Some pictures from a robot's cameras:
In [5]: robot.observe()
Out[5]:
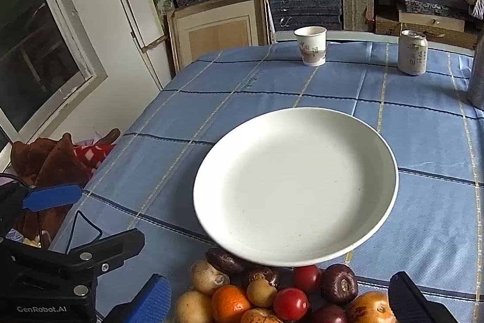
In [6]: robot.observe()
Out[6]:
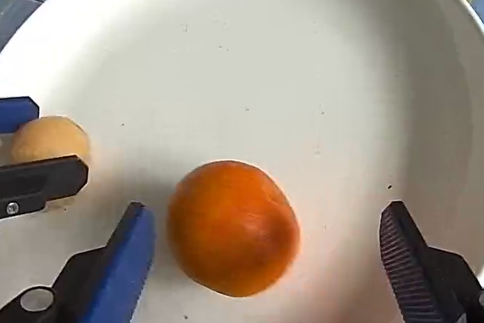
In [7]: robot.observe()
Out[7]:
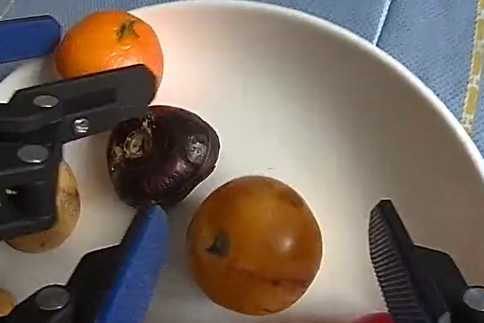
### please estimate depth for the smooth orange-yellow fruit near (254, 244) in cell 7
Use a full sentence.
The smooth orange-yellow fruit near (254, 244) in cell 7 sits 11.9 cm from the camera.

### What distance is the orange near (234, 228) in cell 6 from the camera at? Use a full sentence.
In camera coordinates, the orange near (234, 228) in cell 6 has a depth of 14.0 cm.

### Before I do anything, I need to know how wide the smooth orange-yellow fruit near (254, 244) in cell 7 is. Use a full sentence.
Edge to edge, the smooth orange-yellow fruit near (254, 244) in cell 7 spans 4.0 cm.

